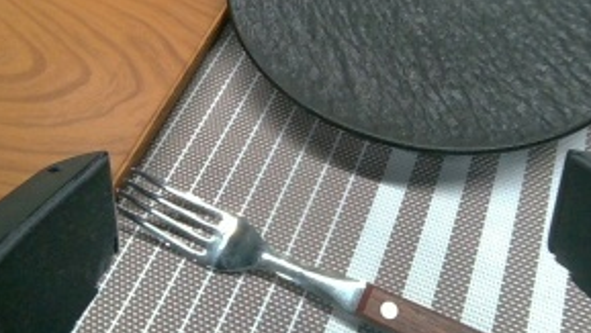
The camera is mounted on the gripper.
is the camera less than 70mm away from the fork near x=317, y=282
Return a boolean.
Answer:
False
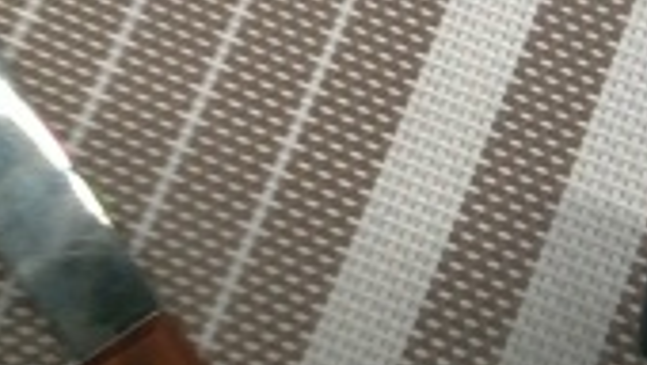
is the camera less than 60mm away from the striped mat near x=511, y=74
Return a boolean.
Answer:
False
